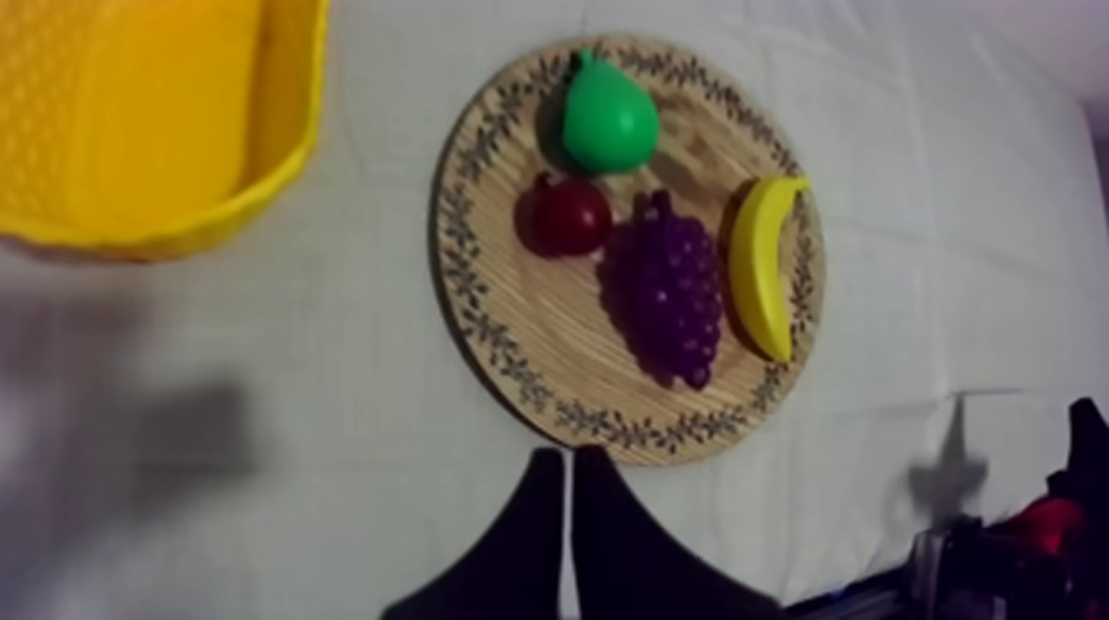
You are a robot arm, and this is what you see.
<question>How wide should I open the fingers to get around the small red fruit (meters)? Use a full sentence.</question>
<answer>To grasp the small red fruit, the gripper must open about 0.050 meters.</answer>
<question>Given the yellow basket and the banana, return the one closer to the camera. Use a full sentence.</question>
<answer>Looking at the yellow basket and the banana, the camera sits closer to the yellow basket.</answer>
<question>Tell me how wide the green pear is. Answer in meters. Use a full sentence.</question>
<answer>The width of the green pear is 0.069 meters.</answer>
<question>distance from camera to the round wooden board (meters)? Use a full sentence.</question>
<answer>The camera's distance to the round wooden board comes out to 0.412 meters.</answer>
